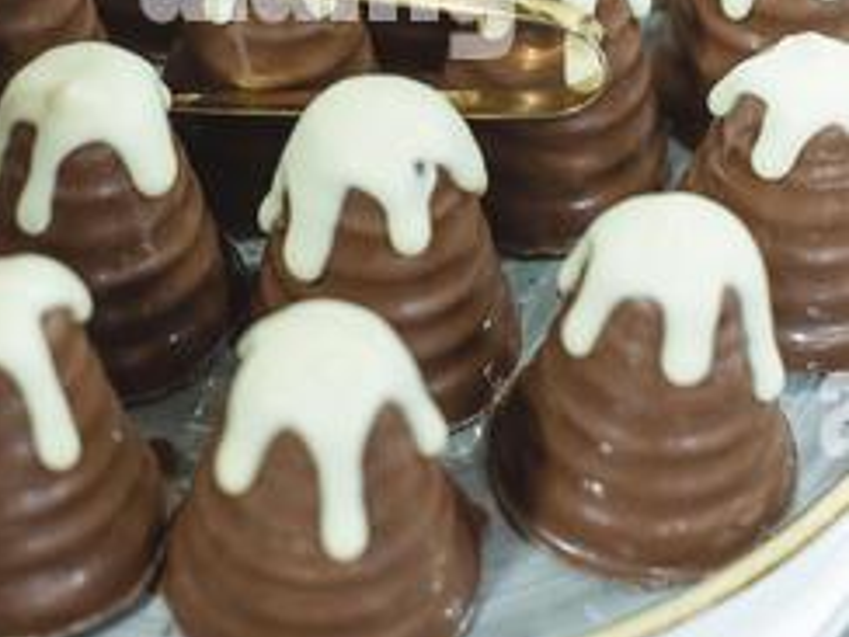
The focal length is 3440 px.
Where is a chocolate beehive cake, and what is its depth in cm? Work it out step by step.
Location: (652, 402)
Endpoints: (621, 579), (687, 196)
Apparent size = √((687 − 621)² + (579 − 196)²) = 389 px
Physical size ≈ 5.7 cm
Depth = focal length × physical size / apparent size = 3440 × 5.7 / 389 = 50.4 cm
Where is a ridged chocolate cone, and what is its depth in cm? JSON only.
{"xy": [15, 513], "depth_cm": 48.9}
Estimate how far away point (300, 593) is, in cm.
48.5
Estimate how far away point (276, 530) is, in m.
0.48
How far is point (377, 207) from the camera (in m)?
0.51
